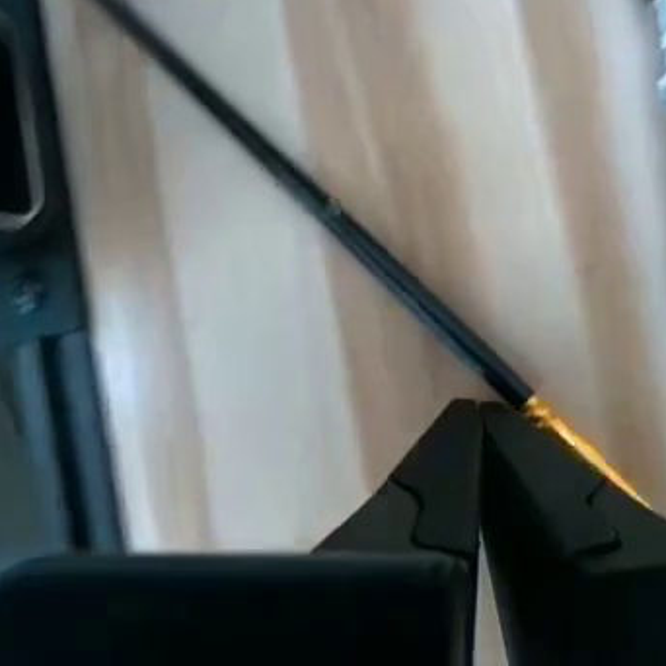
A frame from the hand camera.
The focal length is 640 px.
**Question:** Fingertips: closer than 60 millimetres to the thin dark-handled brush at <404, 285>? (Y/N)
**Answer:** Y

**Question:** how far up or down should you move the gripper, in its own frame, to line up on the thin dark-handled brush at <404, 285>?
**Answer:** up by 22 millimetres

